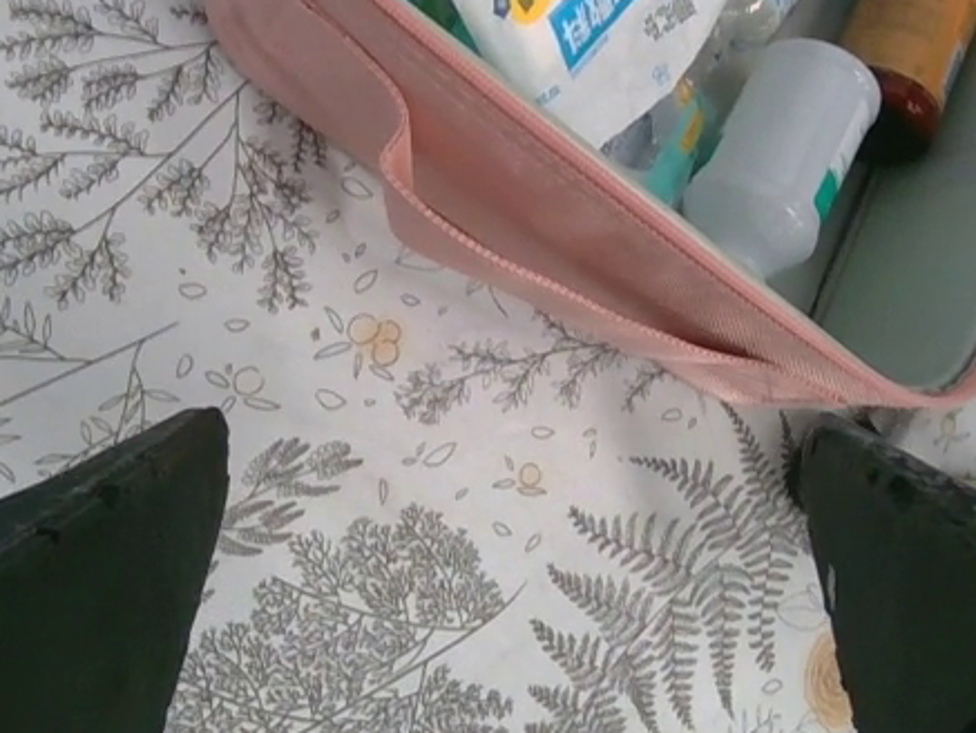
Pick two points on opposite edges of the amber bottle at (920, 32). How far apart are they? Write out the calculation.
True size ≈ 4.2 cm
Endpoints: (855, 6), (965, 51)
Size in the image = √((965 − 855)² + (51 − 6)²) = 119 px
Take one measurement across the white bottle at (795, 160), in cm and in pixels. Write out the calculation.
True size ≈ 4.1 cm
Endpoints: (725, 125), (839, 182)
Size in the image = √((839 − 725)² + (182 − 125)²) = 127 px
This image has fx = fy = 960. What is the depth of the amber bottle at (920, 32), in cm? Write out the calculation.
Distance = focal length × true size / size in the image = 960 × 4.2 / 119 = 33.9 cm
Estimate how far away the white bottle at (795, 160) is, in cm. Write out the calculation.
Distance = focal length × true size / size in the image = 960 × 4.1 / 127 = 31.0 cm
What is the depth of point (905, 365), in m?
0.299
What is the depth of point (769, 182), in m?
0.300
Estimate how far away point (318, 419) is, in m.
0.278
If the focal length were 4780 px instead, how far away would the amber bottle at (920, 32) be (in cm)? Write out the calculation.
Distance = focal length × true size / size in the image = 4780 × 4.2 / 119 = 168.7 cm
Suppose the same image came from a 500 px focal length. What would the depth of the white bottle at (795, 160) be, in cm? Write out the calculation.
Distance = focal length × true size / size in the image = 500 × 4.1 / 127 = 16.1 cm
